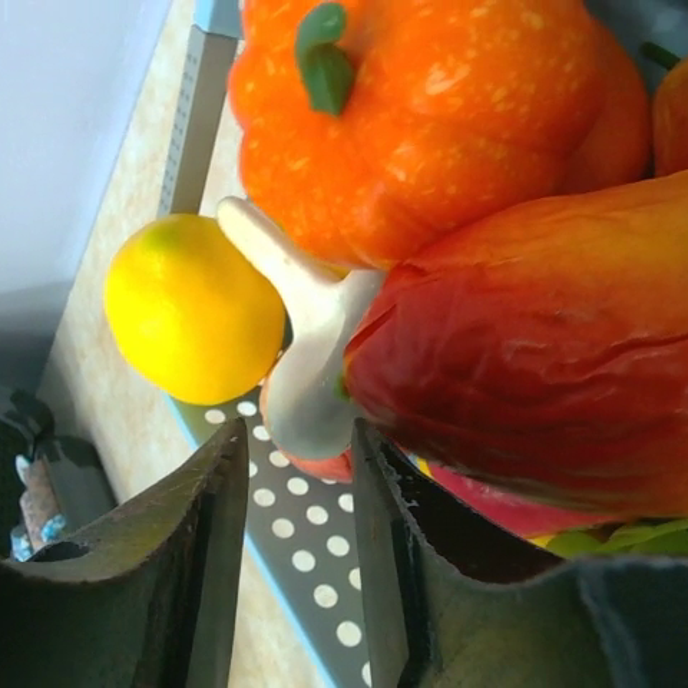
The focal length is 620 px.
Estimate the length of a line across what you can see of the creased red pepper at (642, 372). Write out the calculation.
Actual size ≈ 5.1 cm
Edge pixels: (629, 185), (653, 515)
Size in the image = √((653 − 629)² + (515 − 185)²) = 331 px
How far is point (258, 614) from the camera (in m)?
0.41
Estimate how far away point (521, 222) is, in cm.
10.1
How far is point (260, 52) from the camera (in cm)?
13.1
